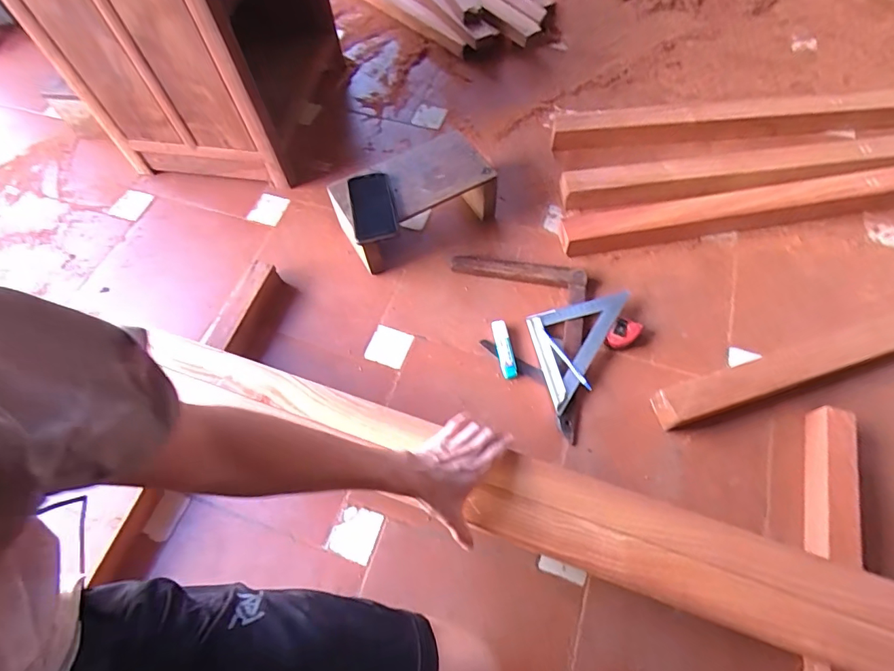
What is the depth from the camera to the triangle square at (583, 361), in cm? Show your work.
Edge pixels: (527, 329), (629, 297)
Physical size across the line of sight ≈ 18.6 cm
Apparent size = sqrt((629 - 527)^2 + (329 - 297)^2) = 107 px
Focal length ≈ 470 px
Distance from the camera = focal length * physical size / apparent size = 470 * 18.6 / 107 = 81.7 cm
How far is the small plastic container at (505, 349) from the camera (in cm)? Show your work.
Edge pixels: (496, 320), (511, 379)
Physical size across the line of sight ≈ 10.7 cm
Apparent size = sqrt((511 - 496)^2 + (379 - 320)^2) = 61 px
Distance from the camera = focal length * physical size / apparent size = 470 * 10.7 / 61 = 82.4 cm
